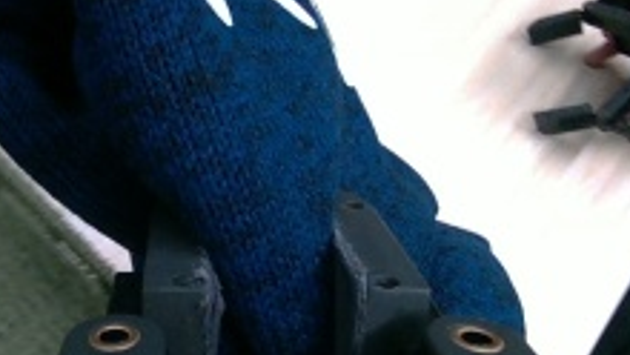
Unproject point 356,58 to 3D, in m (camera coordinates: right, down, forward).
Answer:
(0.031, -0.096, 0.525)

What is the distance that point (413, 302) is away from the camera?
8.1 cm

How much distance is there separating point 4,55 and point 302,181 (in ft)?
0.161

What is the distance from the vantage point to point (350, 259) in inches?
3.39

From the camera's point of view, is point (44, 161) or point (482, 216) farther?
point (482, 216)

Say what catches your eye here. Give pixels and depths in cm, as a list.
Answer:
- sweater (227, 127): 8.5 cm

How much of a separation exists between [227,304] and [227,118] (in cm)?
2.7

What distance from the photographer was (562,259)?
19.34 inches

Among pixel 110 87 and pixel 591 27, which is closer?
pixel 110 87

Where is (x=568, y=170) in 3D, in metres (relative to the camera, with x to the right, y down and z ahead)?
(0.196, -0.005, 0.534)

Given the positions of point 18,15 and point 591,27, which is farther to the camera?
point 591,27

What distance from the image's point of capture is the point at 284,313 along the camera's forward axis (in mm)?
88

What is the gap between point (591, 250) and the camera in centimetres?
50.3

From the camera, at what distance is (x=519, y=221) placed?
0.495 metres

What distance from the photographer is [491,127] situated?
53.1 centimetres

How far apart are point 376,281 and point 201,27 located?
41mm

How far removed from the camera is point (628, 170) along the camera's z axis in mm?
553

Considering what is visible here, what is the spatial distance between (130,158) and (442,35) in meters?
0.512
